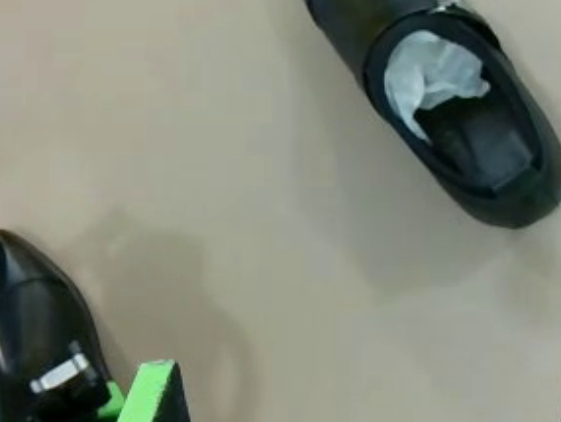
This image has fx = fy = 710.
So how far away from us is pixel (106, 248) in this picture? Measure in inches.
22.1
How far does pixel (277, 291) lie from the point of view of this shot? Measure in inches.
19.8
When you look at this picture and think about how far things are from the camera, which would you say is nearer, pixel (491, 91) or pixel (371, 116)?
pixel (491, 91)
distance from camera to pixel (220, 311)? Measure in inches.
20.4
please estimate depth for pixel (416, 242)
Measure in inches.
18.3
From this vantage point, how far off is pixel (330, 413)? Measure in inches.
19.0
